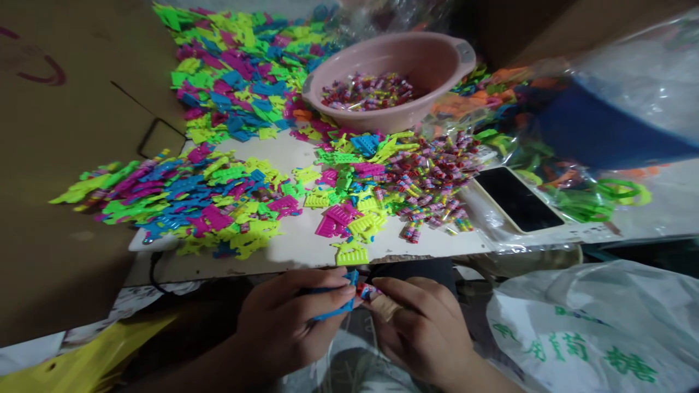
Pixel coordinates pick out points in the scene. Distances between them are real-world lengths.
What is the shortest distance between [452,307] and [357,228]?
21.1 cm

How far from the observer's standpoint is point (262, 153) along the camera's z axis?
18.02 inches

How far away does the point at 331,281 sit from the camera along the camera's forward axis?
13.7 cm

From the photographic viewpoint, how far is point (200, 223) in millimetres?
279

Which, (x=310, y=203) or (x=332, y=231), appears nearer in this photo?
(x=332, y=231)

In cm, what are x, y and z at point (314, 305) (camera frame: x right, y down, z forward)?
(-2.0, 9.6, 11.5)

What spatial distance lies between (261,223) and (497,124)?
592 mm

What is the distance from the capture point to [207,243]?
12.01 inches

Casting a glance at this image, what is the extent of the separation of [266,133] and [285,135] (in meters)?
0.053

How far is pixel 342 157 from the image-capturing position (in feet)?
1.242

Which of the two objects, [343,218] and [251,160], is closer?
[343,218]

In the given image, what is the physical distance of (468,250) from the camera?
1.011ft

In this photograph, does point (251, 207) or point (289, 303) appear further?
point (251, 207)

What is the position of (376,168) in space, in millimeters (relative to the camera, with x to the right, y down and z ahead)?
(67, -77, 350)

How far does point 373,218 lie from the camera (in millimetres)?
336

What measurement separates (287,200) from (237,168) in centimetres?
12.4

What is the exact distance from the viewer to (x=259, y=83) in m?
0.520

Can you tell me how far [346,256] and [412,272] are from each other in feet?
0.607

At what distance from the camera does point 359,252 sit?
0.308m

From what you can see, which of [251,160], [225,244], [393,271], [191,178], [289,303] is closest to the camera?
[289,303]

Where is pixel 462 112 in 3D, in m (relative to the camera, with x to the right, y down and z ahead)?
(0.314, -0.298, 0.452)

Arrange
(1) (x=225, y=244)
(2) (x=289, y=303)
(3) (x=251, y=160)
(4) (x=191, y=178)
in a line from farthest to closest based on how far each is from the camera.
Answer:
(3) (x=251, y=160), (1) (x=225, y=244), (4) (x=191, y=178), (2) (x=289, y=303)

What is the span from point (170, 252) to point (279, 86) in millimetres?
637
